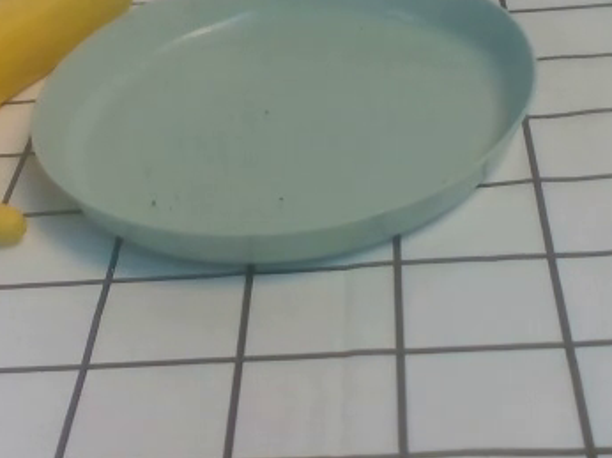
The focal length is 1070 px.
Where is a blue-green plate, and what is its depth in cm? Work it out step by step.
Pixel: (289, 114)
Edge pixels: (37, 146), (533, 84)
Size in the image = √((533 − 37)² + (146 − 84)²) = 500 px
True size ≈ 18.0 cm
Depth = focal length × true size ÷ size in the image = 1070 × 18.0 ÷ 500 = 38.5 cm
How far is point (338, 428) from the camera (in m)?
0.295
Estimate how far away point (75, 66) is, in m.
0.429
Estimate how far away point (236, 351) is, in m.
0.323
